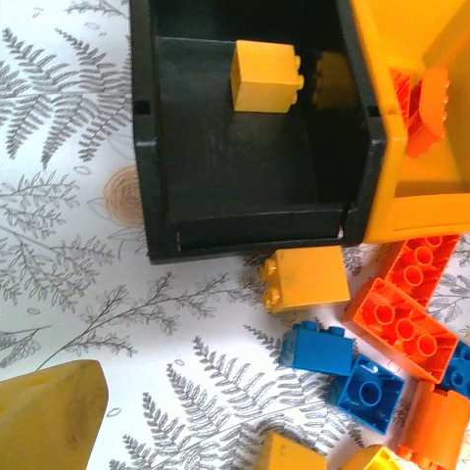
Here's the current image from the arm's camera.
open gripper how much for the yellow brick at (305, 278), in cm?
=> Roughly 3.2 cm.
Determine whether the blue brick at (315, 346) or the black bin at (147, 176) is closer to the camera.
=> It looks like the black bin is nearer.
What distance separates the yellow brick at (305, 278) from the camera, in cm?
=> It's about 20.8 cm away.
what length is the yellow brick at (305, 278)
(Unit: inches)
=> 1.8 in end to end.
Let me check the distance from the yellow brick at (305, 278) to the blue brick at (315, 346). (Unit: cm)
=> 3.6 cm or so.
